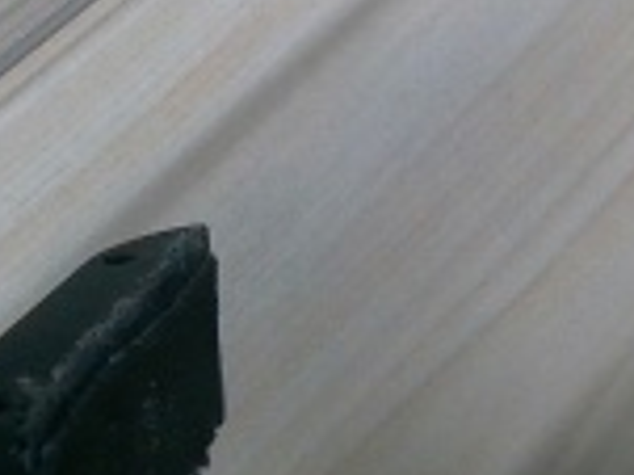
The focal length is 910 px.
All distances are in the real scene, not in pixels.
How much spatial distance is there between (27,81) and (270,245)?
5.1 centimetres

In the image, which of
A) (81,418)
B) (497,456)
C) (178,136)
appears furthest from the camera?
(178,136)

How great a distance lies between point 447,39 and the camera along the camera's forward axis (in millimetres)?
158

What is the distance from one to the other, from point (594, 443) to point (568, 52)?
6.7 cm

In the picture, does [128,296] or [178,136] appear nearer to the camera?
[128,296]

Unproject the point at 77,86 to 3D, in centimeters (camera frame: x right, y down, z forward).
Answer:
(-3.9, -2.6, 16.3)

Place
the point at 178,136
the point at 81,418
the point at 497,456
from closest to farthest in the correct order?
the point at 81,418 → the point at 497,456 → the point at 178,136

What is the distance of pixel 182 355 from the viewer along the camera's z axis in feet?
0.300

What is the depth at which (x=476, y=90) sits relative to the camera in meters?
0.155

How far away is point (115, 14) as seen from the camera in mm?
167

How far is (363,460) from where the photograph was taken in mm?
139

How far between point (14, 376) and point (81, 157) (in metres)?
0.089

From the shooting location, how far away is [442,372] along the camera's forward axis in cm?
14.2

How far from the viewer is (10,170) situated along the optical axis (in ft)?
0.525

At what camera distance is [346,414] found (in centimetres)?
14.2

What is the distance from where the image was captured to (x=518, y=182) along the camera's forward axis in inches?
5.86

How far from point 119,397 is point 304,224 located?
0.075 metres

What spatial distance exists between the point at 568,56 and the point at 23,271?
96mm

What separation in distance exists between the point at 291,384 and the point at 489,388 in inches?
1.20

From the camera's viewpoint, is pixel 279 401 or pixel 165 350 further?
pixel 279 401

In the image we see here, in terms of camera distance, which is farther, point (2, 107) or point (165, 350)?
point (2, 107)

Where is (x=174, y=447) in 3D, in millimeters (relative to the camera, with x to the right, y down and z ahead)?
(-13, 20, 90)

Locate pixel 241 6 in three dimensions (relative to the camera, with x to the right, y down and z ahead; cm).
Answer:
(-1.2, -4.1, 16.4)
